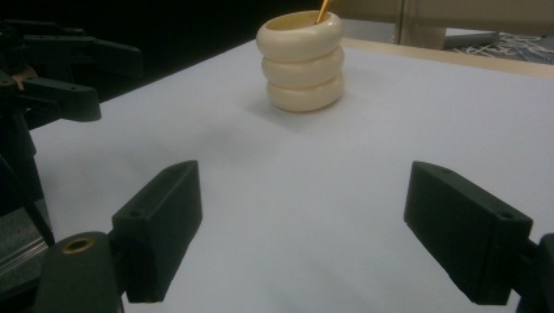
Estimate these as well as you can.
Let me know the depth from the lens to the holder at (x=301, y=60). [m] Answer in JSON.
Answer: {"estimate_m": 0.313}
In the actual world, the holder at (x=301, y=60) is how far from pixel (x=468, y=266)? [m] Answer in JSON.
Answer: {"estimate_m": 0.275}
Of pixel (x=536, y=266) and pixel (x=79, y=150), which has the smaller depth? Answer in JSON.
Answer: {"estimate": "pixel (x=536, y=266)"}
